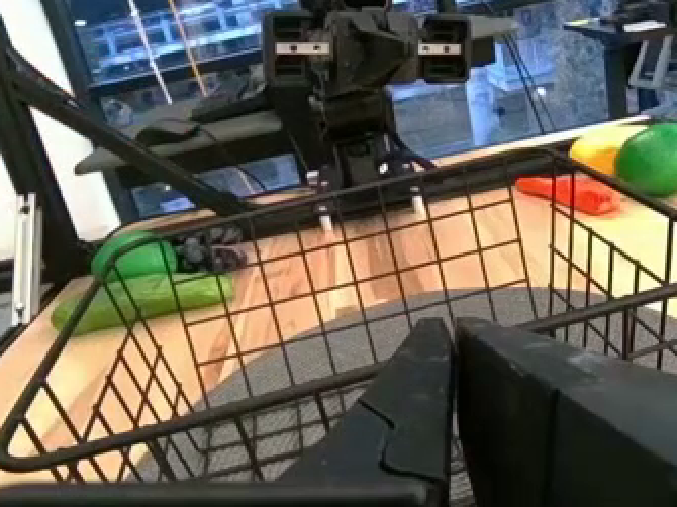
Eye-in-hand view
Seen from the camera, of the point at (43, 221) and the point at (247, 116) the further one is the point at (247, 116).
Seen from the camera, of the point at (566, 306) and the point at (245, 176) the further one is the point at (245, 176).
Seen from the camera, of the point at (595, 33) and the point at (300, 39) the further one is the point at (595, 33).
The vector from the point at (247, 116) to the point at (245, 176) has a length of 11.4cm.
